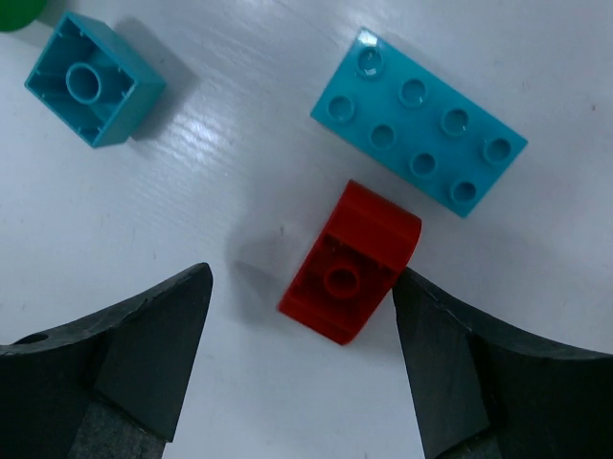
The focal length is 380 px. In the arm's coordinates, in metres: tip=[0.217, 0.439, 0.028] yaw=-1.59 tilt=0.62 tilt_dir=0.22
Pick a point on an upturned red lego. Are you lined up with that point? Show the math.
Upturned red lego: at (351, 264)
Where the gripper would land if it went straight down: (300, 274)
Offset right in the picture: about 0.021 m
Offset up in the picture: about 0.008 m
Picture right, in the arm's axes = (cos(yaw), sin(yaw)) = (cos(-1.59), sin(-1.59)) = (-0.019, -1.000)
Picture up, in the arm's axes = (-sin(yaw), cos(yaw)) = (1.000, -0.019)
Move = offset right * picture right + offset up * picture up = 0.021 * (-0.019, -1.000) + 0.008 * (1.000, -0.019) = (0.008, -0.021) m
New position = tip + move = (0.217, 0.439) + (0.008, -0.021) = (0.225, 0.418) m
Length of the move = sqrt(0.008^2 + (-0.021)^2) = 0.022 m
Lined up (within 0.02 m)? 0.022 >= 0.02, so no
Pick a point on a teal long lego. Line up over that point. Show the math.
Teal long lego: at (420, 120)
Where the gripper would land if it went straight down: (300, 274)
Offset right in the picture: about 0.041 m
Offset up in the picture: about 0.059 m
Picture right, in the arm's axes = (cos(yaw), sin(yaw)) = (cos(-1.59), sin(-1.59)) = (-0.019, -1.000)
Picture up, in the arm's axes = (-sin(yaw), cos(yaw)) = (1.000, -0.019)
Move = offset right * picture right + offset up * picture up = 0.041 * (-0.019, -1.000) + 0.059 * (1.000, -0.019) = (0.058, -0.042) m
New position = tip + move = (0.217, 0.439) + (0.058, -0.042) = (0.275, 0.397) m
Length of the move = sqrt(0.058^2 + (-0.042)^2) = 0.072 m
Lined up before moving (within 0.02 m)? 0.072 >= 0.02, so no
